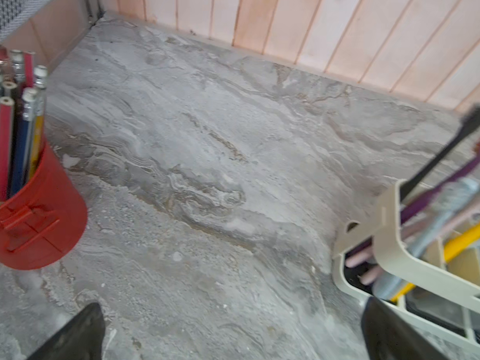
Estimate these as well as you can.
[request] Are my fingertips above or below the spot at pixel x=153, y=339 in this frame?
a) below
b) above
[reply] b
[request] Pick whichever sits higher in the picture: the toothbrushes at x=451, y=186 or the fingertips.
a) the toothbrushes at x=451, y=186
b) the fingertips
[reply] a
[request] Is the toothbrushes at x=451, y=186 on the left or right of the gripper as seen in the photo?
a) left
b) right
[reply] b
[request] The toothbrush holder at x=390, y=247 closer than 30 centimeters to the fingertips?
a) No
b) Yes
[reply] b
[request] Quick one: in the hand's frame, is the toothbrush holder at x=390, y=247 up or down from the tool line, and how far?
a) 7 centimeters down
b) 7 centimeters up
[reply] a
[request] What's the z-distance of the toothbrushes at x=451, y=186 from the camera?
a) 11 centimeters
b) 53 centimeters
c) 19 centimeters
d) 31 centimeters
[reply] c
